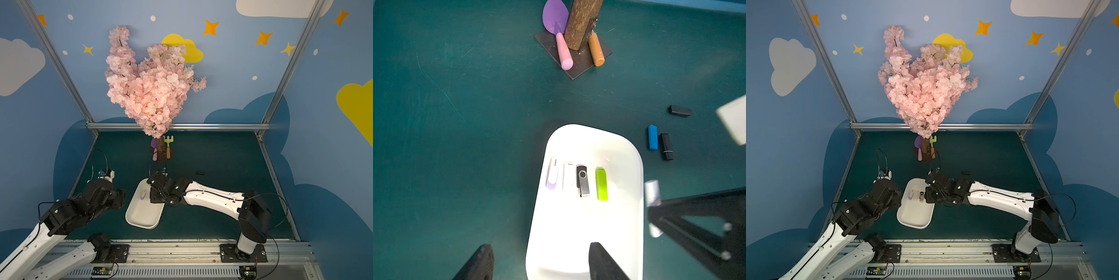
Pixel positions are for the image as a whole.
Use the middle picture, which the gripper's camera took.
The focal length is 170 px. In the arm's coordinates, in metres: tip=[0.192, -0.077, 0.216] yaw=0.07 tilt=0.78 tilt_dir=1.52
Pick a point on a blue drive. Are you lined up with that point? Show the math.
Blue drive: at (652, 137)
Spot straight below the gripper: (527, 214)
Gap right in the picture ≈ 0.259 m
Gap up in the picture ≈ 0.140 m
Picture right, in the arm's axes = (cos(yaw), sin(yaw)) = (cos(0.07), sin(0.07)) = (0.998, 0.070)
Picture up, in the arm's axes = (-sin(yaw), cos(yaw)) = (-0.070, 0.998)
Move = gap right · picture right + gap up · picture up = 0.259 · (0.998, 0.070) + 0.140 · (-0.070, 0.998) = (0.249, 0.158) m
Target = tip + move = (0.192, -0.077) + (0.249, 0.158) = (0.441, 0.081) m
Length of the move = √(0.249² + 0.158²) = 0.295 m
Lined up (within 0.02 m)? 0.295 ≥ 0.02, so no
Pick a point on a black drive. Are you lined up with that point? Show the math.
Black drive: at (666, 146)
Spot straight below the gripper: (527, 214)
Gap right in the picture ≈ 0.288 m
Gap up in the picture ≈ 0.123 m
Picture right, in the arm's axes = (cos(yaw), sin(yaw)) = (cos(0.07), sin(0.07)) = (0.998, 0.070)
Picture up, in the arm's axes = (-sin(yaw), cos(yaw)) = (-0.070, 0.998)
Move = gap right · picture right + gap up · picture up = 0.288 · (0.998, 0.070) + 0.123 · (-0.070, 0.998) = (0.279, 0.143) m
Target = tip + move = (0.192, -0.077) + (0.279, 0.143) = (0.471, 0.066) m
Length of the move = √(0.279² + 0.143²) = 0.314 m
Lined up (within 0.02 m)? 0.314 ≥ 0.02, so no
